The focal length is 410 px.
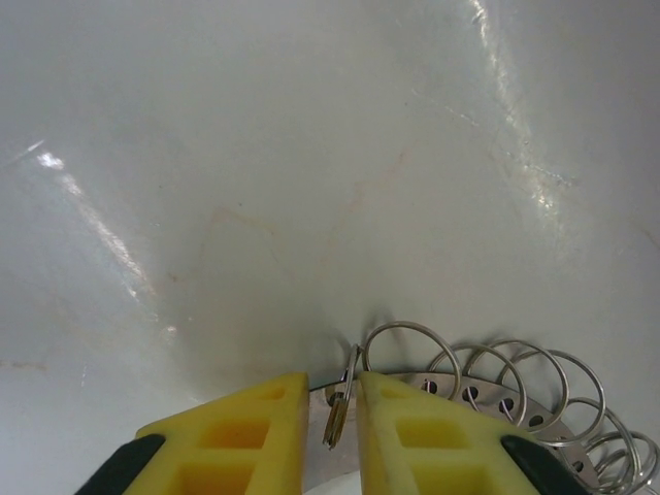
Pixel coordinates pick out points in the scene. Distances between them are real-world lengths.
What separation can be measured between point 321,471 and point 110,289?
0.226 feet

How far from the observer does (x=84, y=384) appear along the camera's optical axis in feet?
0.294

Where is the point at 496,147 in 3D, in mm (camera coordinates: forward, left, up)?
(87, -36, 22)

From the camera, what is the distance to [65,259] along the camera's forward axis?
0.081 metres

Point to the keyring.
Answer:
(456, 388)

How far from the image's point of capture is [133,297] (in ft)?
0.280

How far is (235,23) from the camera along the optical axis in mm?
73

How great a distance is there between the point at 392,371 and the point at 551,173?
5.9cm

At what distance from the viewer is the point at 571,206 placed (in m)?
0.094

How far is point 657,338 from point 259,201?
4.42 inches

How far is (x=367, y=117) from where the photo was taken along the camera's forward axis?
8.2cm

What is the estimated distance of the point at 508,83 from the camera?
0.275ft

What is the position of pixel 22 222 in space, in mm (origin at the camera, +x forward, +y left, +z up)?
(78, 59, 5)

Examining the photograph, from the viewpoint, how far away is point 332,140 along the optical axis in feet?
0.269

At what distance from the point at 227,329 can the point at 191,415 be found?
2.3 centimetres
